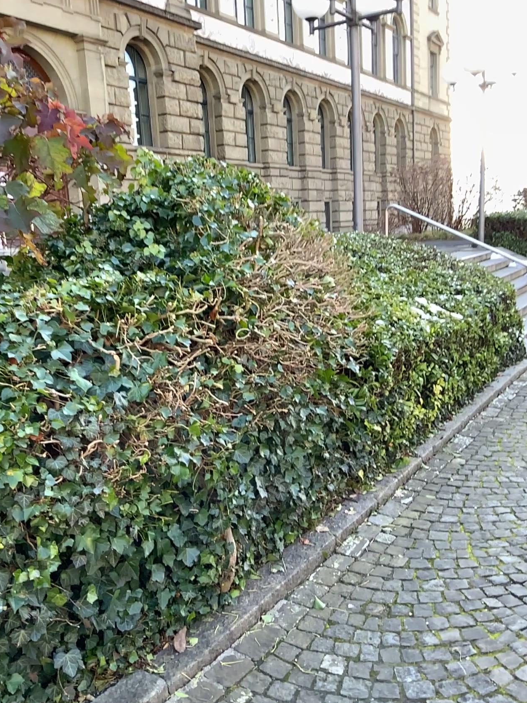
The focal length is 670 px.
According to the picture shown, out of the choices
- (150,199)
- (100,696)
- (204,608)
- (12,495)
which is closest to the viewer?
(12,495)

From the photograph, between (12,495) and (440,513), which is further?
(440,513)

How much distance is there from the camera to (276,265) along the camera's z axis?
11.4 feet

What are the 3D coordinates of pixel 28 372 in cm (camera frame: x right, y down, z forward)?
(-74, 7, 207)

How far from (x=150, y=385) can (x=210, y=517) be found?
27.7 inches

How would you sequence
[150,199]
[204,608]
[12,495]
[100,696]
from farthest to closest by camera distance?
[150,199]
[204,608]
[100,696]
[12,495]

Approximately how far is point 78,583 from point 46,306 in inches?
37.9

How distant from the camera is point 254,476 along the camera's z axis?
3.06m

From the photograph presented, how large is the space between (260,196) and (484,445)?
2.27 m

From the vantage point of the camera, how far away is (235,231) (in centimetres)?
336

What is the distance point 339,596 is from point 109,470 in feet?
4.17

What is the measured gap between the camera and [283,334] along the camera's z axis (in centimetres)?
322

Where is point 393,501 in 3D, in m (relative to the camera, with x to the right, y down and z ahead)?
(0.75, 0.87, 3.90)

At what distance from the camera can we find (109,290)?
2489mm

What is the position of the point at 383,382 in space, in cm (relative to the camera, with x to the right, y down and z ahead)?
(78, 20, 433)

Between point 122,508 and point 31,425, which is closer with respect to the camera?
point 31,425

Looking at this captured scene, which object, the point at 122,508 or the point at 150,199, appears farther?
the point at 150,199

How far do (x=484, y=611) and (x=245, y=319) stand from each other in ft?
5.22

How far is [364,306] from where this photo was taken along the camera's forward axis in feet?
14.3

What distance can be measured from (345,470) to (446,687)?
159cm

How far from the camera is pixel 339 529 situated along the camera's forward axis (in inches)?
140

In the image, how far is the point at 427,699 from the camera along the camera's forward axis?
2282 millimetres

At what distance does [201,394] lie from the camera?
270cm
